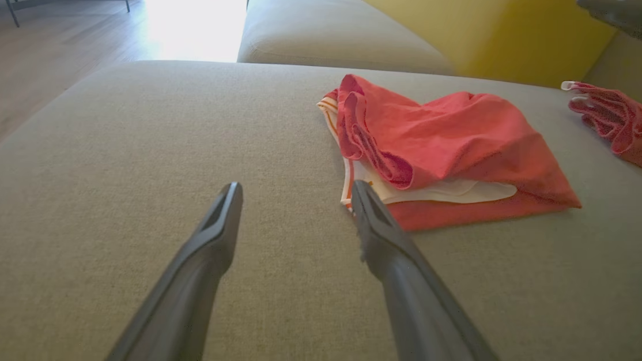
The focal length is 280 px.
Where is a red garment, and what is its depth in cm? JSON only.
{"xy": [495, 149], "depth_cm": 21.8}
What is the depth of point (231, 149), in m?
0.271
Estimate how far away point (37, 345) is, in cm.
14.9
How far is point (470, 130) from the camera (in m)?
0.255
